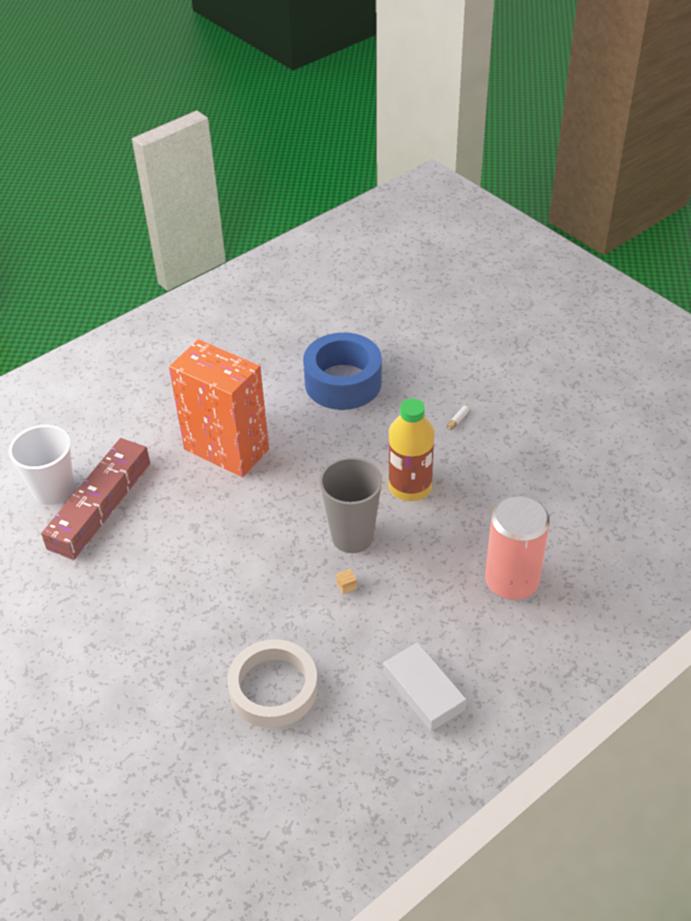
is the box @ <220, 406> over 5 cm wide
Answer:
yep
How far should the jaws open to grab the roll of tape @ <345, 386>? Reply in plain English.
Answer:
Side to side, the width of the roll of tape @ <345, 386> is about 11 cm.
How big is the box @ <220, 406> along its longest side? Reply in plain English.
Answer:
Along its longest axis, the box @ <220, 406> measures 17 cm.
Now find how far the box @ <220, 406> is from the battery @ <457, 417>. Reply in plain English.
Answer:
From the battery @ <457, 417> to the box @ <220, 406> it is 34 cm.
